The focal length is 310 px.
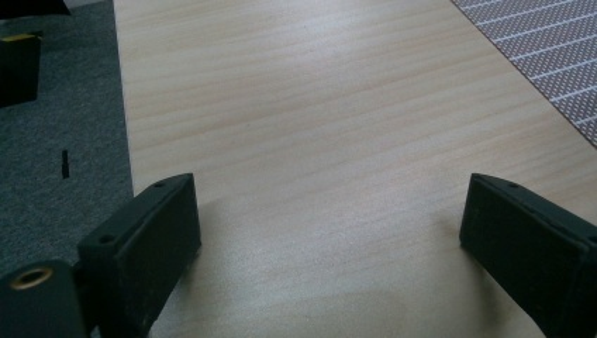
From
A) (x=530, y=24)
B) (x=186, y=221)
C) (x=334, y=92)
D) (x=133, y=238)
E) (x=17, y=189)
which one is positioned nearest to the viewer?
(x=133, y=238)

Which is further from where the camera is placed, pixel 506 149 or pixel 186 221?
pixel 506 149

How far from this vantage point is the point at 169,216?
2.85 inches

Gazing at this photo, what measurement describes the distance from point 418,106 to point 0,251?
105.8cm

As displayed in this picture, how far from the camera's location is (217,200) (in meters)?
0.106

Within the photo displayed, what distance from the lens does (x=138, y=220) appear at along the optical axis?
63 mm

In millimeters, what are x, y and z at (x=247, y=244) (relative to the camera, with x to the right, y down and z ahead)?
(-17, 24, 99)

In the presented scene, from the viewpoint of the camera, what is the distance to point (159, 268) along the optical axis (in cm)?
6.8

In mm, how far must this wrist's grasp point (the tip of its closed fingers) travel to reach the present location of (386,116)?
40

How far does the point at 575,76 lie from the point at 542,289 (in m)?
0.120

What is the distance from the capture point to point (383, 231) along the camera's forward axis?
0.101 m

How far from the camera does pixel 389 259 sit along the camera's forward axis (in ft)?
0.316

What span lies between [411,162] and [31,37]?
5.020 ft

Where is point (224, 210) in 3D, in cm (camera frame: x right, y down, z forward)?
(-2.5, 1.4, 10.4)

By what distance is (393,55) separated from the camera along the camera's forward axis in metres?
0.140

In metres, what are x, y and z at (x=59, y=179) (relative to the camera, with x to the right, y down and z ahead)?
(-0.680, 0.030, 0.862)

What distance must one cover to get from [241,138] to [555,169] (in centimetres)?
11.7

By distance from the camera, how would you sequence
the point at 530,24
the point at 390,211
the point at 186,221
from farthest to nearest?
the point at 530,24 > the point at 390,211 > the point at 186,221

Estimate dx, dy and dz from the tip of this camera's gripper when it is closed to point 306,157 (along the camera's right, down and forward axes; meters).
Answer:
(-0.007, -0.012, 0.001)

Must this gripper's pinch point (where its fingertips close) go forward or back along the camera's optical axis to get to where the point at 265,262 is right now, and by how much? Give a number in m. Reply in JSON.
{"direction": "back", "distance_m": 0.017}

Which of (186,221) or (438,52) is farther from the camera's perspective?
(438,52)

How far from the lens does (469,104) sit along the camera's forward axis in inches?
4.96

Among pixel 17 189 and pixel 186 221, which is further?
pixel 17 189

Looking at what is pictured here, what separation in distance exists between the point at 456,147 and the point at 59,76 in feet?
4.335

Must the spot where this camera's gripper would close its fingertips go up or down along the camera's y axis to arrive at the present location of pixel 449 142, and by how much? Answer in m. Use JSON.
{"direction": "up", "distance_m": 0.017}

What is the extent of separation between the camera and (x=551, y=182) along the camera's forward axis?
0.109 metres

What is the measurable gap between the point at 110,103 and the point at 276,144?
3.540 feet
